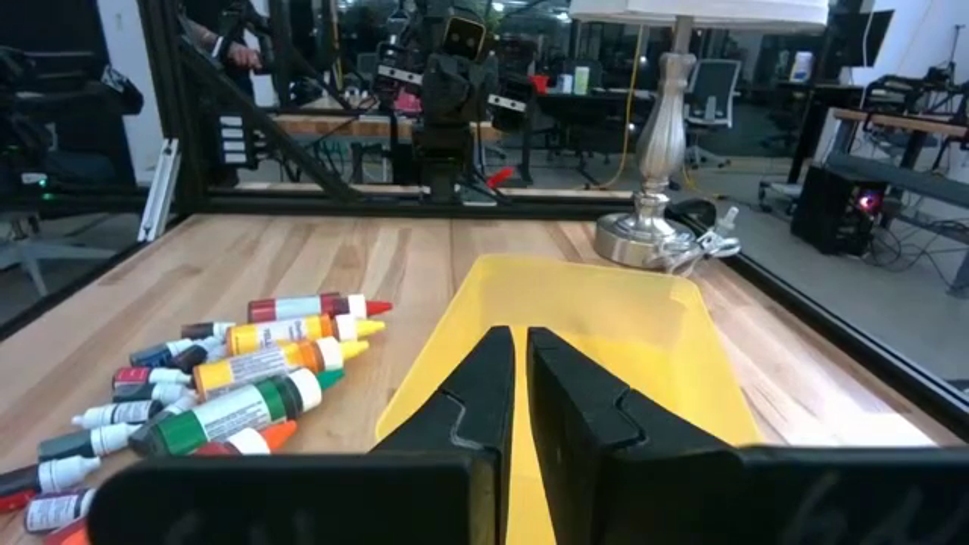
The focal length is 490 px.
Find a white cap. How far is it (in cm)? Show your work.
Pixel: (305, 379)
Endpoints: (300, 370), (315, 406)
Apparent size = √((315 - 300)² + (406 - 370)²) = 39 px
Real size ≈ 2.6 cm
Depth = focal length × real size / apparent size = 490 × 2.6 / 39 = 32.7 cm
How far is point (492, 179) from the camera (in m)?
0.79
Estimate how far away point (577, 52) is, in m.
4.36
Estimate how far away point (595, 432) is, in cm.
6.7
